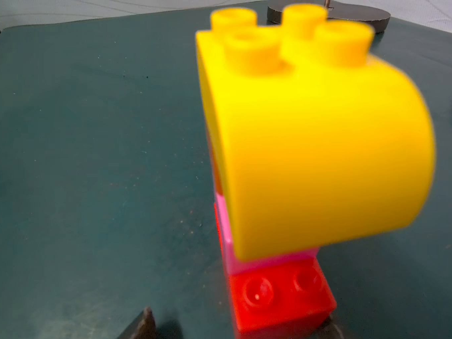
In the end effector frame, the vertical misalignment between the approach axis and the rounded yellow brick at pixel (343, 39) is 9.4 centimeters up.
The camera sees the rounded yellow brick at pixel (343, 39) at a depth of 4.5 centimeters.
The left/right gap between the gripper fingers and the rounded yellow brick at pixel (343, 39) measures 2.2 centimeters right.
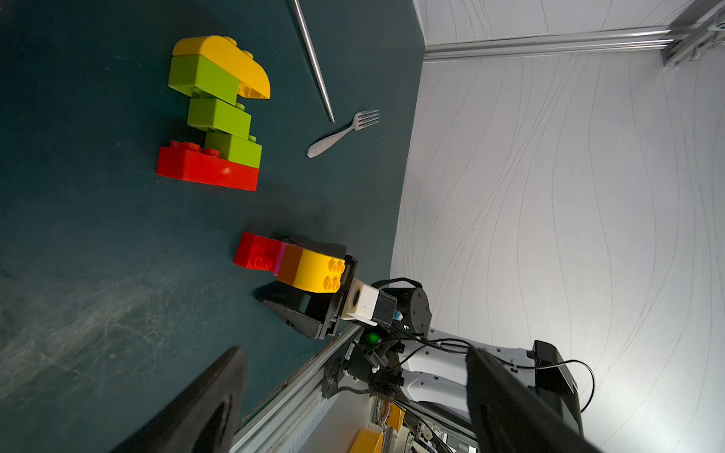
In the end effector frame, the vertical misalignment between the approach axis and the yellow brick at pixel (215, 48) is 10.7 centimeters up.
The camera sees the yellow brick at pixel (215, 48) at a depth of 17.4 centimeters.
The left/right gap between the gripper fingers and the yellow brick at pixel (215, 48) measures 9.8 centimeters left.
